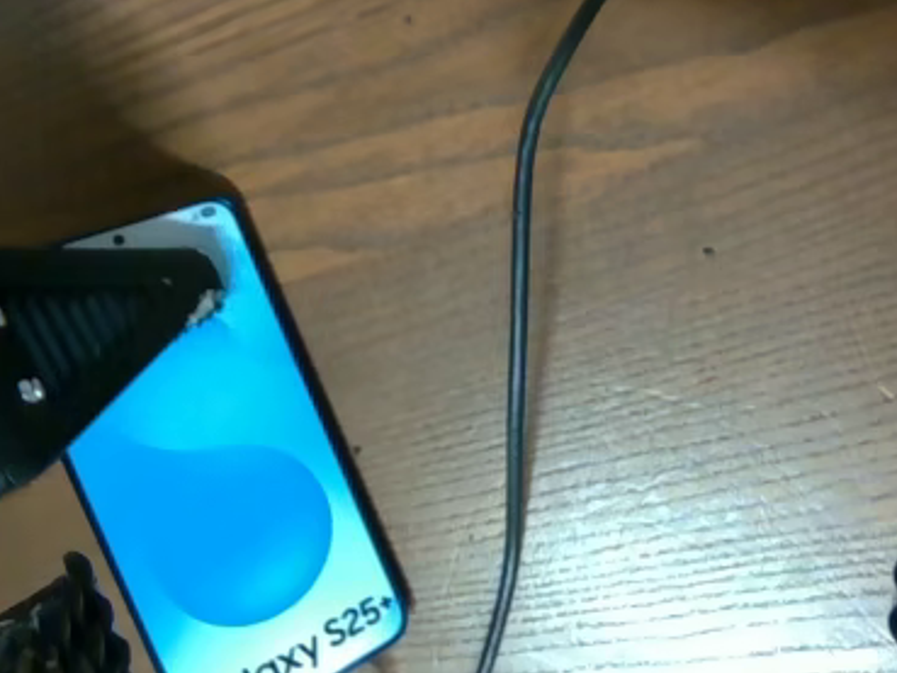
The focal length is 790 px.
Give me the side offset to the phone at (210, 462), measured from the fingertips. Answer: 3.5 in left
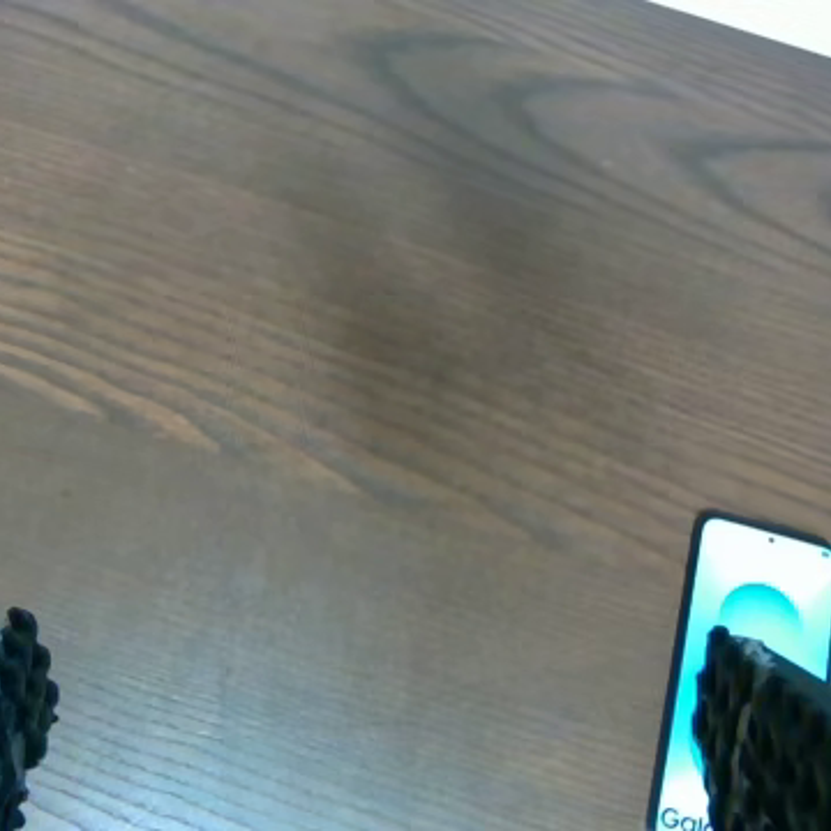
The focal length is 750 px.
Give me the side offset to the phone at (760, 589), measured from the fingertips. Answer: 7.4 in right
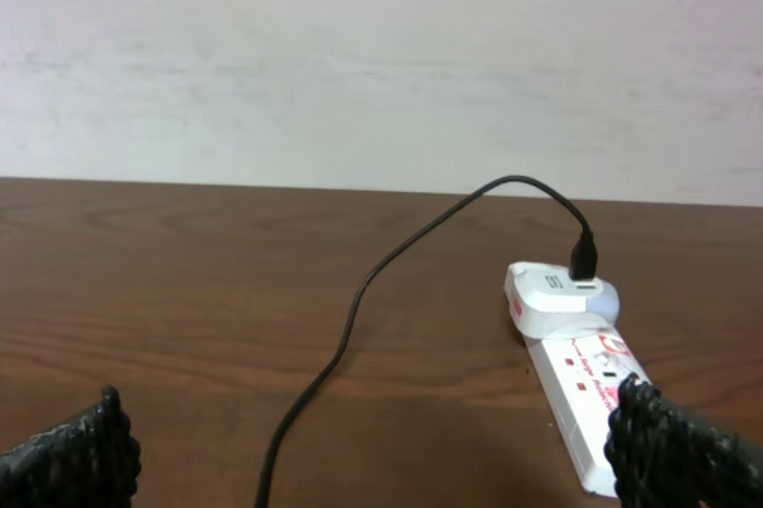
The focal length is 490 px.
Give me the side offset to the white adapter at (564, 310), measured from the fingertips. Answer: 5.3 in right
